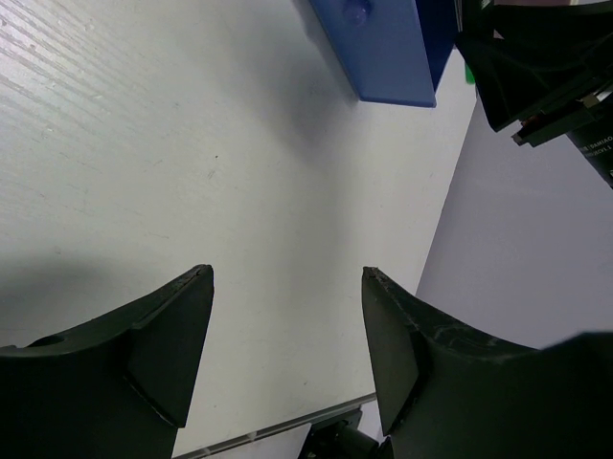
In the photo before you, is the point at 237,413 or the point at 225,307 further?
the point at 237,413

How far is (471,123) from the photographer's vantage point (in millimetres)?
870

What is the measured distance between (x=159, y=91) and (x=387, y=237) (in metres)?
0.415

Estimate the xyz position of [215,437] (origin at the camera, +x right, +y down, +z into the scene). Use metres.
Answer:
(-0.071, 0.175, 0.318)

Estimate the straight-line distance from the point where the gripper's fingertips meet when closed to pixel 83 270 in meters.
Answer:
0.110

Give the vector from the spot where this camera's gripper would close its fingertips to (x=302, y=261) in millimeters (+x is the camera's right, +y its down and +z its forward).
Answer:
(8, 11, 215)

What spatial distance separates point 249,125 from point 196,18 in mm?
73

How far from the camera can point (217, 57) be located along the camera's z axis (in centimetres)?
22.3

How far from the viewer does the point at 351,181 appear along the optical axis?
1.344ft

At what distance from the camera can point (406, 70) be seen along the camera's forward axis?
30.2cm

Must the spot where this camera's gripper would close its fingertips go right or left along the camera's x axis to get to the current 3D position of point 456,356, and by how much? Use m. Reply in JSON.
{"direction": "right", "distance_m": 0.031}

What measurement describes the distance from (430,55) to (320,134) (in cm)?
12.8

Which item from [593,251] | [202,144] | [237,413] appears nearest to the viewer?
[202,144]

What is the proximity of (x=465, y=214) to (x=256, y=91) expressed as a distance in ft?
2.290

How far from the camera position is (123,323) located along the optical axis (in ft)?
0.284

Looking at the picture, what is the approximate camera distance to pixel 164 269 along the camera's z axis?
0.229m

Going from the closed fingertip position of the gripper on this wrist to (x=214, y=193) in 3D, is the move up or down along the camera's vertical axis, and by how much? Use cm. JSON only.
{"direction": "up", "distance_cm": 4.3}

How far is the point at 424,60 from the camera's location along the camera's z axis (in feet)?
0.932

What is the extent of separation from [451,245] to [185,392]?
799 millimetres

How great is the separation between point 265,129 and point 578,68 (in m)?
0.192

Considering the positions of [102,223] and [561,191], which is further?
[561,191]

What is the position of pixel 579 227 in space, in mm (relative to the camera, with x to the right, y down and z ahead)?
(544, -12, 720)

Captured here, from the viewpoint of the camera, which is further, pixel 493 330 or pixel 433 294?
pixel 433 294

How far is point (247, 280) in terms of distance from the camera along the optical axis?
11.84 inches

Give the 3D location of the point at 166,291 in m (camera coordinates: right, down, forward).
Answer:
(-0.040, 0.017, 0.112)

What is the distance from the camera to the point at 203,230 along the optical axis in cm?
24.9

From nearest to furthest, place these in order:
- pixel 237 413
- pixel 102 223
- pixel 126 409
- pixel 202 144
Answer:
pixel 126 409 < pixel 102 223 < pixel 202 144 < pixel 237 413
